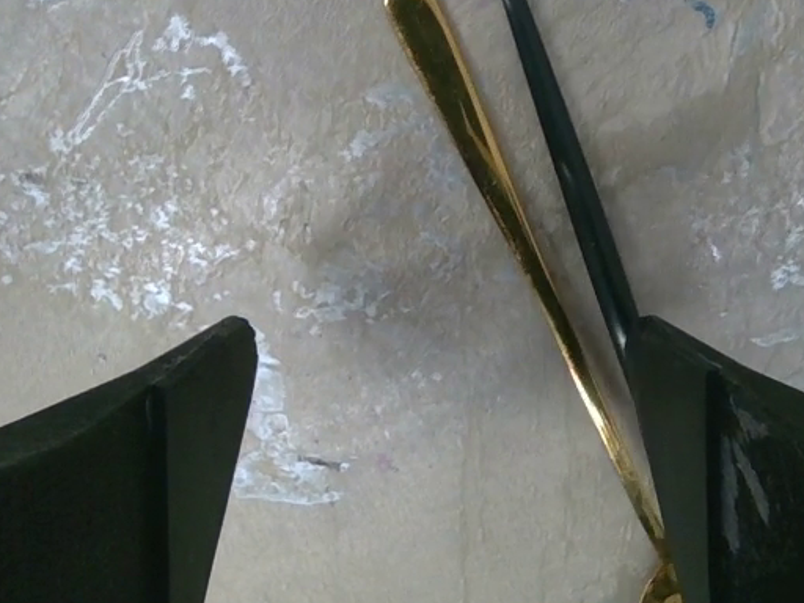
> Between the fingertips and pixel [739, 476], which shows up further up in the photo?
the fingertips
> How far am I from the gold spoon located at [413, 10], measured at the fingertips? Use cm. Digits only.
6.8
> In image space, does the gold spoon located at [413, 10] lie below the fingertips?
no
